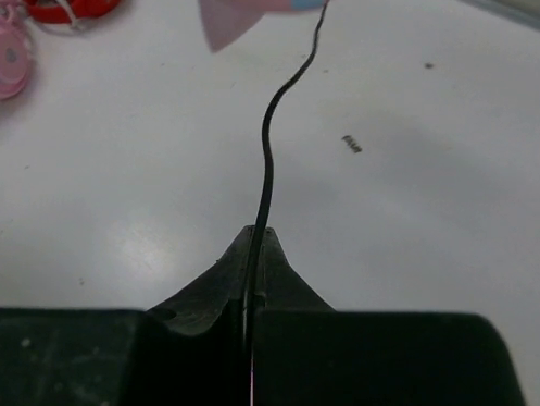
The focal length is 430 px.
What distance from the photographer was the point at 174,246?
46.2 cm

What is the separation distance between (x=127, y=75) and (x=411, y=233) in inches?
16.29

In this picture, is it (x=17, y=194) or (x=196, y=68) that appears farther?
(x=196, y=68)

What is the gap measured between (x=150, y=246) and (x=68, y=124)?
0.672ft

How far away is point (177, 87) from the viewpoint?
1.824 ft

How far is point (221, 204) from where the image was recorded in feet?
1.580

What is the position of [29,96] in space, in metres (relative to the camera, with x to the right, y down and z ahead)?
(-0.317, -0.140, 0.555)

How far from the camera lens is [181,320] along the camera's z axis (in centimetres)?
7.2

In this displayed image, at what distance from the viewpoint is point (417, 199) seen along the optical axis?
47.8cm

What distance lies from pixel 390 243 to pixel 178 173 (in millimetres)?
252

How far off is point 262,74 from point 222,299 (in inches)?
20.25

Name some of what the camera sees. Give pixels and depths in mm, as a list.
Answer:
- table [136,234]: 469 mm

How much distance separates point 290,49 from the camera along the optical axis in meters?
0.580

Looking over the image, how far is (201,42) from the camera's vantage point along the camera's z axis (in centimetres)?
58.9

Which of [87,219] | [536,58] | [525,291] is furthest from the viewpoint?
[536,58]

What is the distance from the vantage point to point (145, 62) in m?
0.575

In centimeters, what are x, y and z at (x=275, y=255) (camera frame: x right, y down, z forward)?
(0.1, 1.4, 11.5)

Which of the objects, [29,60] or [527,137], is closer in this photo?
[527,137]
